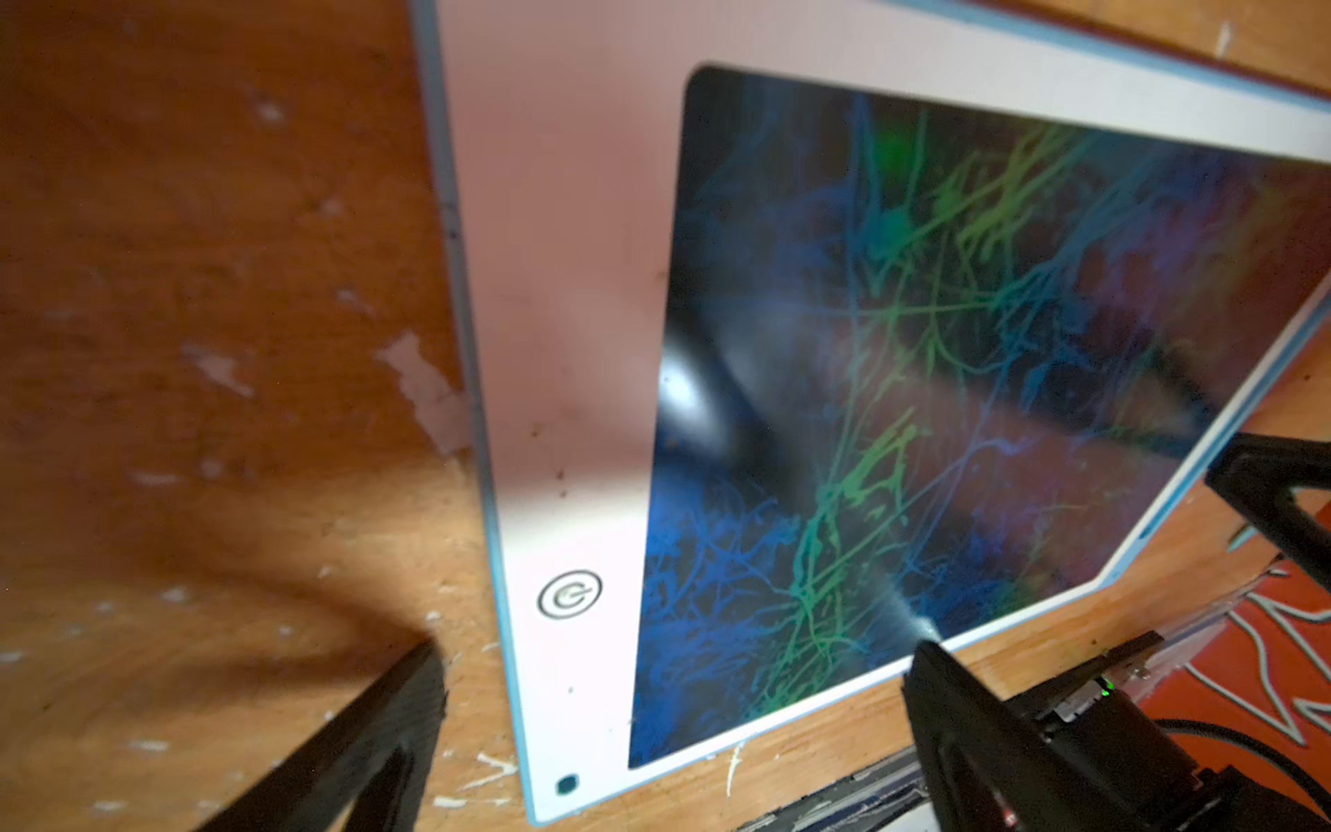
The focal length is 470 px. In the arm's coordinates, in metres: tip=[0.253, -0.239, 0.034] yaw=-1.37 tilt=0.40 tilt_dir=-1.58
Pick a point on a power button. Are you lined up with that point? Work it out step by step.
Power button: pixel (569, 595)
Where the gripper would land: (645, 610)
Gap right in the picture ≈ -0.016 m
Gap up in the picture ≈ 0.012 m
Picture right, in the arm's axes = (cos(yaw), sin(yaw)) = (cos(-1.37), sin(-1.37)) = (0.199, -0.980)
Picture up, in the arm's axes = (-sin(yaw), cos(yaw)) = (0.980, 0.199)
Move = gap right × picture right + gap up × picture up = -0.016 × (0.199, -0.980) + 0.012 × (0.980, 0.199) = (0.009, 0.018) m
New position = tip + move = (0.253, -0.239) + (0.009, 0.018) = (0.262, -0.221) m
Length of the move = √(0.009² + 0.018²) = 0.02012 m
Lined up (within 0.02 m)? 0.02012 ≥ 0.02, so no
